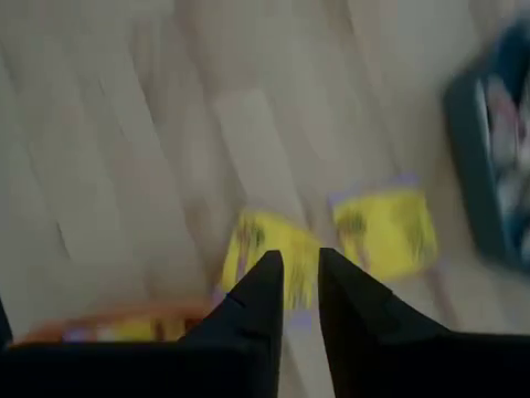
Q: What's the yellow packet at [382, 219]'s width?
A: 78 millimetres
